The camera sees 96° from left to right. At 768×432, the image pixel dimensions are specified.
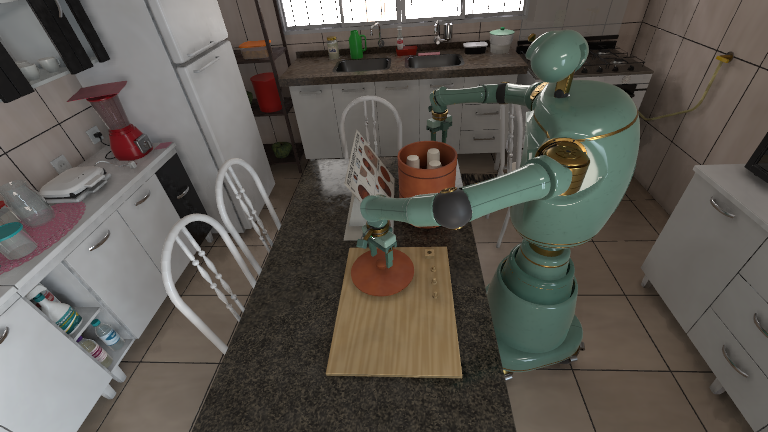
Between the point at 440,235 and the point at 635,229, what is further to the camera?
the point at 635,229

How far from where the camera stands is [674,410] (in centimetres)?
149.3

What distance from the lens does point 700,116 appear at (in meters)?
2.17

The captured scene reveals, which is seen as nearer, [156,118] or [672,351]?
[672,351]

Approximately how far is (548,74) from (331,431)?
104.5cm

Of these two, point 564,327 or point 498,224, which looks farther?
point 498,224

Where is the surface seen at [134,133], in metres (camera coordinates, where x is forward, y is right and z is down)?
(1.933, -1.386, -0.458)

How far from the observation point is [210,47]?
7.179ft

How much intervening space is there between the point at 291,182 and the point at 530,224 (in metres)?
2.43

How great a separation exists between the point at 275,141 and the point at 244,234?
4.178 feet

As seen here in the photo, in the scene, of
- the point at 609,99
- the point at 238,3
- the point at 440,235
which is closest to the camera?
the point at 609,99

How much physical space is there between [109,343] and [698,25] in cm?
380.8

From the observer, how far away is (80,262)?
4.983ft

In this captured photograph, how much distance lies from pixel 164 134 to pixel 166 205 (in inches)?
16.96

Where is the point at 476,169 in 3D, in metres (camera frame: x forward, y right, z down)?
(3.082, 0.819, -0.412)

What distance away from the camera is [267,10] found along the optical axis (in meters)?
2.78

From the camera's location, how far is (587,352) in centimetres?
171.8

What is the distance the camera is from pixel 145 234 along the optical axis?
1.89 meters

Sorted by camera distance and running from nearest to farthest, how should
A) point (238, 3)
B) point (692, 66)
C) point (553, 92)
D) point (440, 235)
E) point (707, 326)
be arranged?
point (553, 92), point (440, 235), point (707, 326), point (692, 66), point (238, 3)

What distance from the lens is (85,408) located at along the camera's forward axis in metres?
1.53

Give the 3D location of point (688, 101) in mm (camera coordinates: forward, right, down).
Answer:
(2257, 1974, -742)

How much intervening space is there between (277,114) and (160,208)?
125.5cm

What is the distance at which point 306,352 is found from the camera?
99.3 cm
